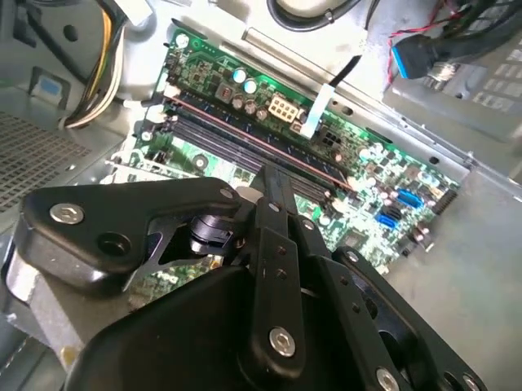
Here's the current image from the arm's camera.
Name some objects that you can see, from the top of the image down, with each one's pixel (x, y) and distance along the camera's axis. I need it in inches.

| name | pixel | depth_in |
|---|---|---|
| red wire | [432, 24] | 7.0 |
| blue black connector | [414, 56] | 7.2 |
| black cable with label | [341, 76] | 8.6 |
| yellow black wire bundle | [102, 84] | 8.9 |
| green motherboard | [382, 196] | 10.2 |

